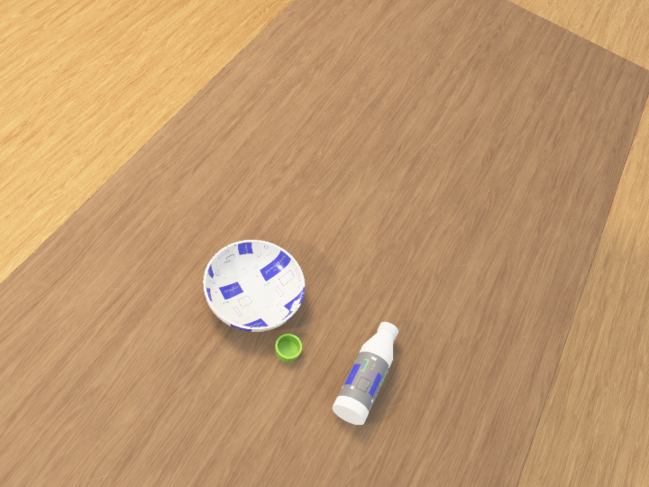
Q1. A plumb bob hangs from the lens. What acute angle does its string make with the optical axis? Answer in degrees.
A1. 34

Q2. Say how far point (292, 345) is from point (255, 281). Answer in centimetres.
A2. 12.1

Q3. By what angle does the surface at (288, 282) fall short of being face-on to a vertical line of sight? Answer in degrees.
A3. 38

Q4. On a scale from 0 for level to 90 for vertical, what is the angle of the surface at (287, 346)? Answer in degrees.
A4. 1

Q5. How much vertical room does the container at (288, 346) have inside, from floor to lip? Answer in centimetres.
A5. 1.6

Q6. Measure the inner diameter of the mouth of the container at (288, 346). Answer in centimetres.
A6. 3.3

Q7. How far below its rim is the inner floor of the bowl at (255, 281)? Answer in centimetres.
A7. 4.1

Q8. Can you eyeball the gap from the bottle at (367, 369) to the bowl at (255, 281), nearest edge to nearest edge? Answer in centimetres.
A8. 11.1

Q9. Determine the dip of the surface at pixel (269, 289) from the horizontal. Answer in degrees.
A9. 1

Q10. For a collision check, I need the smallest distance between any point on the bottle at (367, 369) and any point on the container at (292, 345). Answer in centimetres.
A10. 7.7

